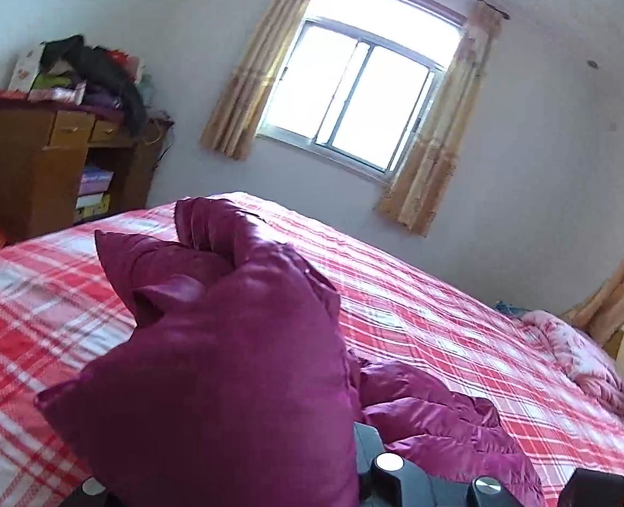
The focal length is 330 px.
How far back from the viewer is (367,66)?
6.665 feet

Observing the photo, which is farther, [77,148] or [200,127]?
[200,127]

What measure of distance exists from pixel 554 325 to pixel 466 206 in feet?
3.66

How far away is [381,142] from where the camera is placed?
214.9 cm

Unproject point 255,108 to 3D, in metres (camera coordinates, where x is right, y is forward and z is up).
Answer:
(-0.343, 1.995, 0.960)

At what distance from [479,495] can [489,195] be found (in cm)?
229.2

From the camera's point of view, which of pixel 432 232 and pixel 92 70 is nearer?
pixel 92 70

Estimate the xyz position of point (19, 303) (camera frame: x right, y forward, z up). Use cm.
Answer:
(-28.0, 22.4, -3.3)

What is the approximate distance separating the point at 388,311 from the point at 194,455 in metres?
0.64

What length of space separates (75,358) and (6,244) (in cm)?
145.0

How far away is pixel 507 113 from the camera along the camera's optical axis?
6.010 feet

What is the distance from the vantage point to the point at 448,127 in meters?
1.89

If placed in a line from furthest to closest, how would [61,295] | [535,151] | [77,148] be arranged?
[535,151], [77,148], [61,295]

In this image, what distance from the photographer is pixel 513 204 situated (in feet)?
6.45

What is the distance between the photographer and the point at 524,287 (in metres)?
2.06

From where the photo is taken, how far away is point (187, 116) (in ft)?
6.77

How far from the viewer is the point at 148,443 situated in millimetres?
57

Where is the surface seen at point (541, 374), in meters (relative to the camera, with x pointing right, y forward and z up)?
(0.678, 0.745, -0.311)

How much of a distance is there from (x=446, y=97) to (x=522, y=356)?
1.69 metres

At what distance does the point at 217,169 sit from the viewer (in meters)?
2.15

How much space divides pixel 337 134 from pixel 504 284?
1.55 metres

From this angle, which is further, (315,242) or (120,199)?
(120,199)

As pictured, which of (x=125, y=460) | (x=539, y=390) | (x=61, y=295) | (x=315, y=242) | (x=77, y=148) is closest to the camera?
(x=125, y=460)
